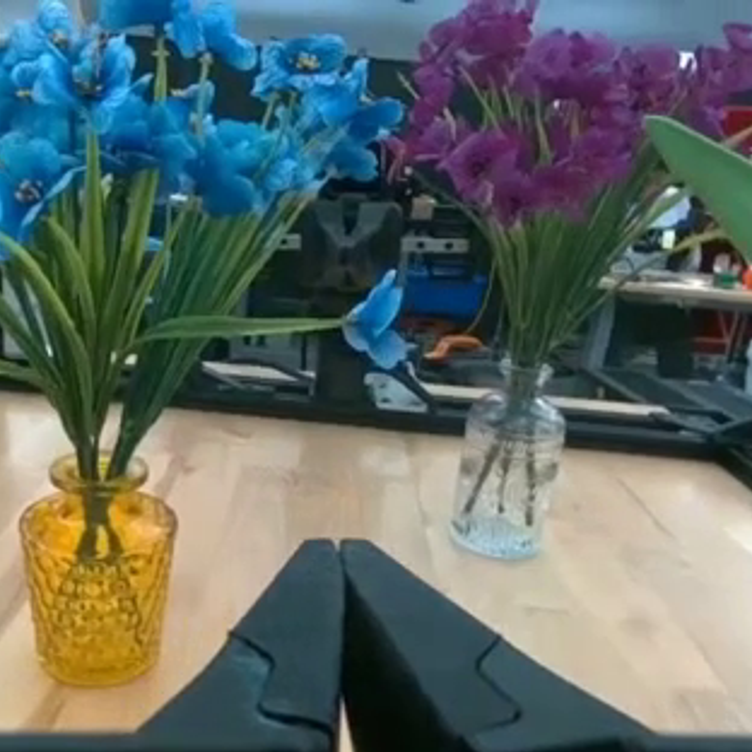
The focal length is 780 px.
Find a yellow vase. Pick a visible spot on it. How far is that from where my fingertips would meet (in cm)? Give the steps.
Where the fingertips would meet: pixel (339, 570), depth: about 10.9 cm
Yellow vase: pixel (97, 531), depth: about 34.6 cm
Ahead = object depth - fingertip depth = 34.6 - 10.9 = 23.7 cm
Right of the fingertips: about -8.4 cm
Down from the fingertips: about 2.3 cm
Distance = sqrt(ahead^2 + right^2 + down^2) = sqrt(23.7^2 + (-8.4)^2 + 2.3^2) = 25.2 cm
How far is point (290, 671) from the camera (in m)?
0.068
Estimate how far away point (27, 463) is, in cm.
60.8
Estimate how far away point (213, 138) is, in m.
0.279
